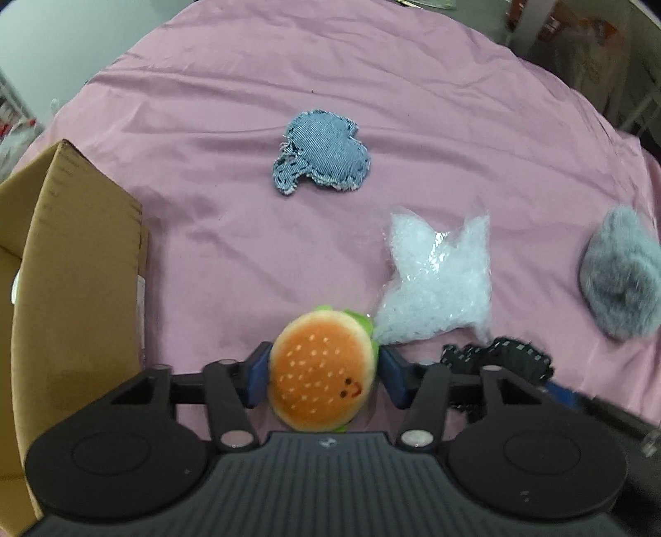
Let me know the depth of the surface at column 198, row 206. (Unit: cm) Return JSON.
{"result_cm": 18.4}
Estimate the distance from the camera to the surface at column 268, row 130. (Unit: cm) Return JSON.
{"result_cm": 20.1}
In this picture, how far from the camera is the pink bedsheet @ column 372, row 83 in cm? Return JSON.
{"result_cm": 22.8}
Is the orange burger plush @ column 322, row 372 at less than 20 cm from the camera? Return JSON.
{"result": true}
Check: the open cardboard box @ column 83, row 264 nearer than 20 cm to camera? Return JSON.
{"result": true}
